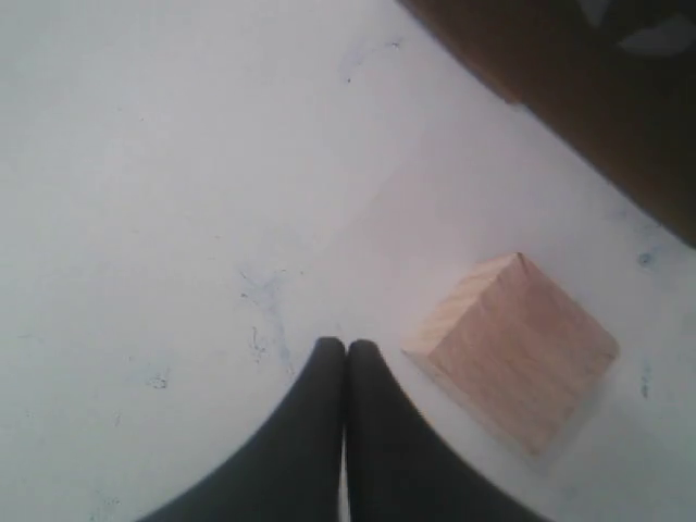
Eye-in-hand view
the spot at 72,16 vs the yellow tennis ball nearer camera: can't see any yellow tennis ball
